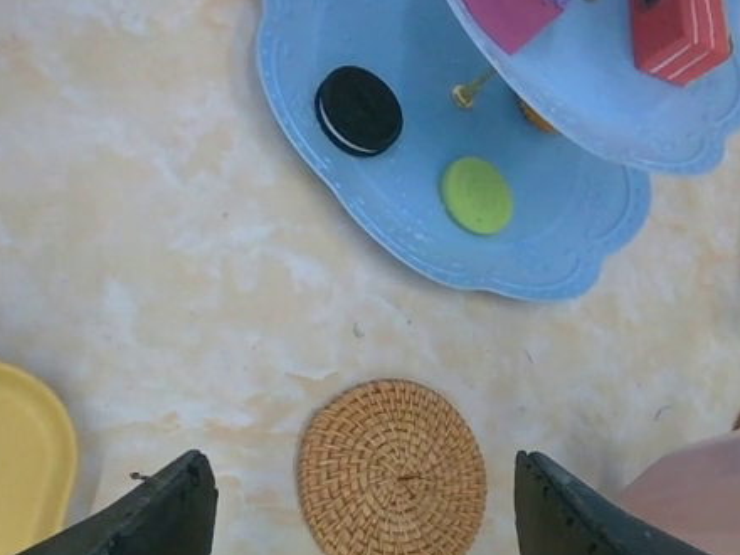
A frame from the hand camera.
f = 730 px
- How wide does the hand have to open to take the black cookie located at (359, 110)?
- about 4.6 cm
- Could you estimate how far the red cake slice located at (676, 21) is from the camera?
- about 32.2 cm
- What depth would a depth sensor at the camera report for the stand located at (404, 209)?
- about 37.9 cm
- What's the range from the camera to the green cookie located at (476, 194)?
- about 39.5 cm
